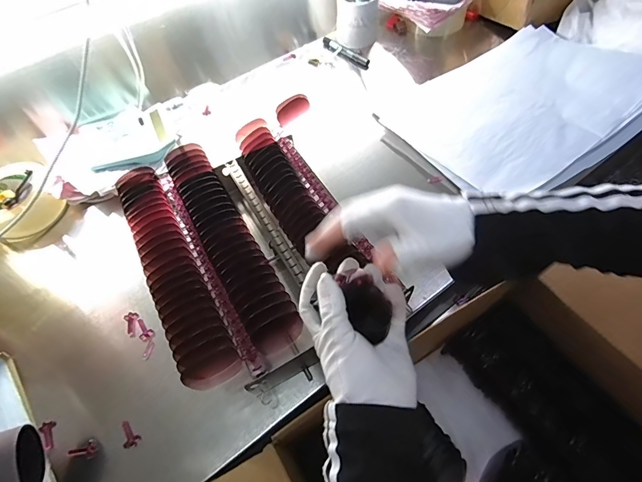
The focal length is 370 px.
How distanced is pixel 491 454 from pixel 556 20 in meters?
0.84

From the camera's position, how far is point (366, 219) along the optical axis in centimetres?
29.5

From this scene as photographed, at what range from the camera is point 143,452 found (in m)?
0.81

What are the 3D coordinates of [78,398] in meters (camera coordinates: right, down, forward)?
(-0.436, 0.282, 0.656)

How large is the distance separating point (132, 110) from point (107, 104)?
6.1 cm

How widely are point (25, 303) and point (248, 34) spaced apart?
75.3 centimetres

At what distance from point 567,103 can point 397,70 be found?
38.0 centimetres

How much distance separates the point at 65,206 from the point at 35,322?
0.729ft

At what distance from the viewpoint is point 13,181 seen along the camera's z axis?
1.948 feet

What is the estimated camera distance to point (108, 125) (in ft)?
2.10

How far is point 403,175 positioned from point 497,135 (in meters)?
0.15

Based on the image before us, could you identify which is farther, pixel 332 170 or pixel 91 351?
pixel 91 351

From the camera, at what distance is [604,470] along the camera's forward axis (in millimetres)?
439

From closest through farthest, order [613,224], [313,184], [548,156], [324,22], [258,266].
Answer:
1. [613,224]
2. [258,266]
3. [313,184]
4. [548,156]
5. [324,22]

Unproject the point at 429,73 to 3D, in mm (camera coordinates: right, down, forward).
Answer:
(236, -362, 793)

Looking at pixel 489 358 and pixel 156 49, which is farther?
pixel 156 49

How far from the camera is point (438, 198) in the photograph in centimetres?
30.7

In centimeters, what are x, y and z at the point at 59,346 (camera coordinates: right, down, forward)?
(-47.4, 19.1, 66.2)

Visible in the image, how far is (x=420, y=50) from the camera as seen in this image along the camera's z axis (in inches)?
32.47

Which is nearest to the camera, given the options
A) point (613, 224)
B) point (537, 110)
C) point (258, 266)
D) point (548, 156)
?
point (613, 224)

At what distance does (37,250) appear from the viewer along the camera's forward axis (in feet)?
1.97

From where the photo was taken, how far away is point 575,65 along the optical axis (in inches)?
26.23

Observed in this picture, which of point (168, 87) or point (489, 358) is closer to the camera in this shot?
point (489, 358)
